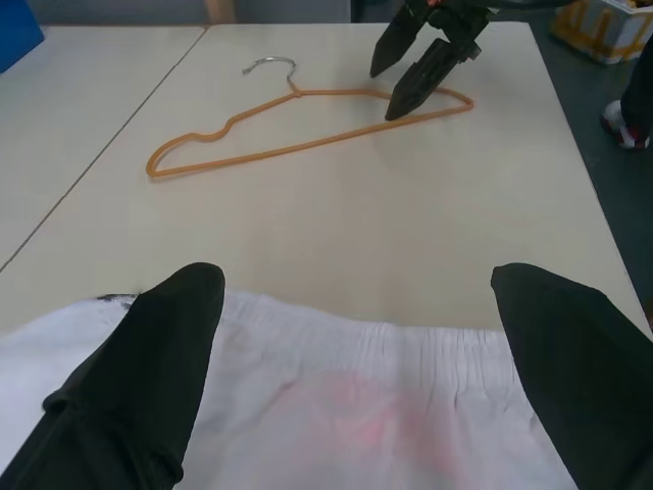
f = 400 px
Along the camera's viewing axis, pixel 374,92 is thirty-seven centimetres out.
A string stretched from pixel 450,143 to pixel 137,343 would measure twenty-nine centimetres.
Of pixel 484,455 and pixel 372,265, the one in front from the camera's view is pixel 484,455.
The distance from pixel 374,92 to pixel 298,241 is nineteen centimetres.
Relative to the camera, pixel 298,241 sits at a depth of twenty-five centimetres.
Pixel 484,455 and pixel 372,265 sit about eleven centimetres from each other.
